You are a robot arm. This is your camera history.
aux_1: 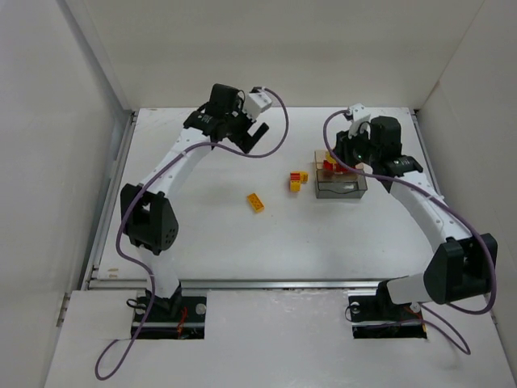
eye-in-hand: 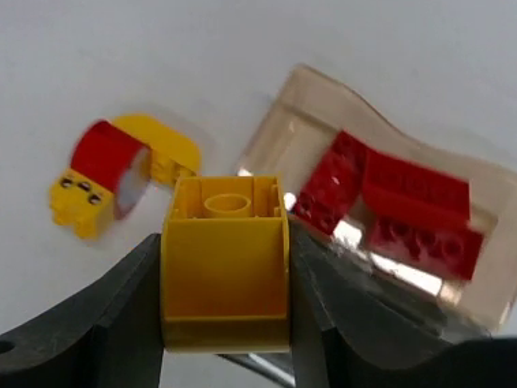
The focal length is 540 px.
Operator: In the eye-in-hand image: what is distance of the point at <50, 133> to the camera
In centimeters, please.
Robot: About 36.5 cm.
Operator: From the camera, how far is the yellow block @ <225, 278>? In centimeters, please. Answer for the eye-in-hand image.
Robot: Its depth is about 13.2 cm.
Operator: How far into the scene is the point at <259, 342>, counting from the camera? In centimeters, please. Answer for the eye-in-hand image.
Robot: About 13.2 cm from the camera.
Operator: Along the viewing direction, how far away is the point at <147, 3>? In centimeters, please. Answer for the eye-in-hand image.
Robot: 37.9 cm or so.
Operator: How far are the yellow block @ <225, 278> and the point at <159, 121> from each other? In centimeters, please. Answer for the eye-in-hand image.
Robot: Straight line: 25.0 cm.
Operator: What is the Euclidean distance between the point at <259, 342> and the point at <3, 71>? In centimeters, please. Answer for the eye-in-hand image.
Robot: It's about 32.4 cm.
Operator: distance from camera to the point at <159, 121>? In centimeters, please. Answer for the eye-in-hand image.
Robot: The camera is 36.5 cm from the point at <159, 121>.
